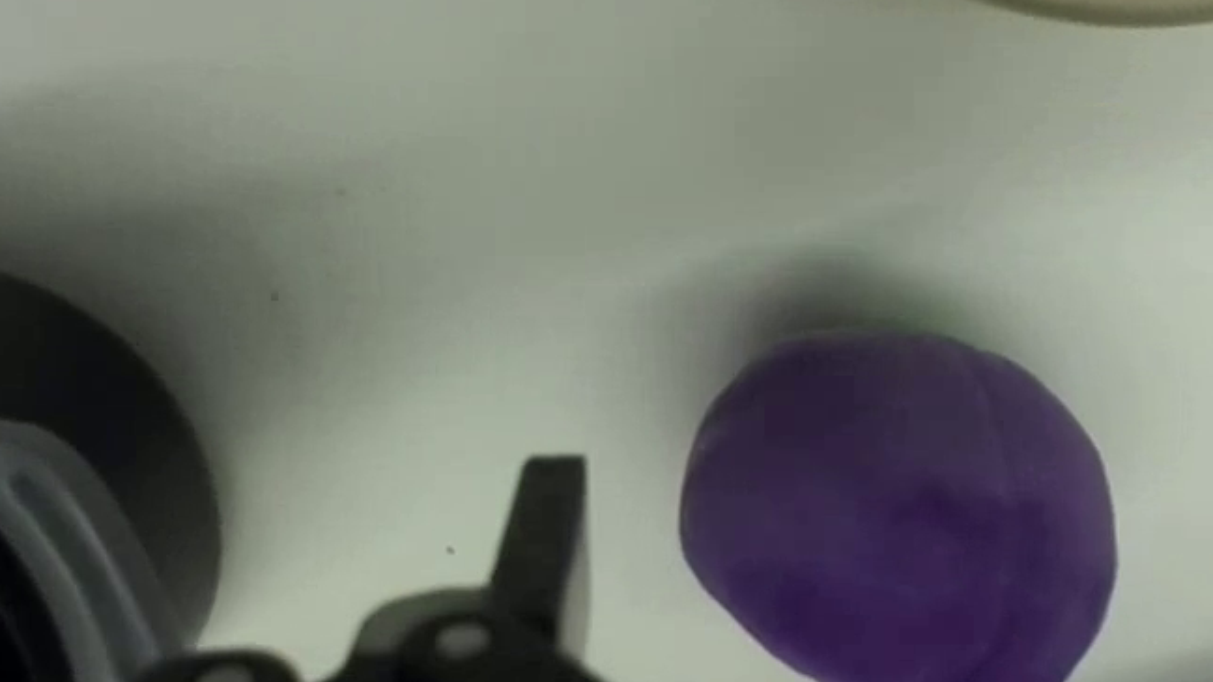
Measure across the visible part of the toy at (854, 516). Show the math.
True size ≈ 7.5 cm
Opposite edges: (683, 489), (1115, 558)
Size in the image = √((1115 - 683)² + (558 - 489)²) = 437 px
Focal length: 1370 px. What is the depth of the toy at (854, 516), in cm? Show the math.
Distance from the camera = focal length · true size / size in the image = 1370 · 7.5 / 437 = 23.5 cm
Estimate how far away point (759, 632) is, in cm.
23.2
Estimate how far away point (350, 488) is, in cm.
29.2
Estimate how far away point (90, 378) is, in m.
0.26
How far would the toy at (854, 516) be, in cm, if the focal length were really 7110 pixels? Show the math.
Distance from the camera = focal length · true size / size in the image = 7110 · 7.5 / 437 = 122.0 cm
